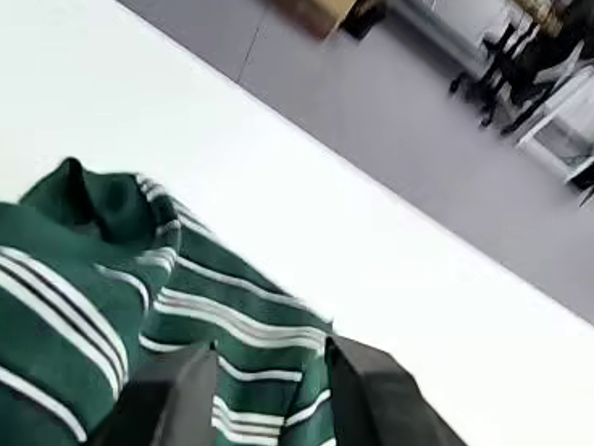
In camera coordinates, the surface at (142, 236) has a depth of 19.2 centimeters.
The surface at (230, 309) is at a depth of 19.3 centimeters.
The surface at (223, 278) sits 20.0 centimeters from the camera.
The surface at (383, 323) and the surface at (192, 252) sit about 13.1 centimeters from each other.
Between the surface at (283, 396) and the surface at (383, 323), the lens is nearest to the surface at (283, 396).
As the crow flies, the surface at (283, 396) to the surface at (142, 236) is 8.3 centimeters.
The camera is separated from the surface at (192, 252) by 20.0 centimeters.
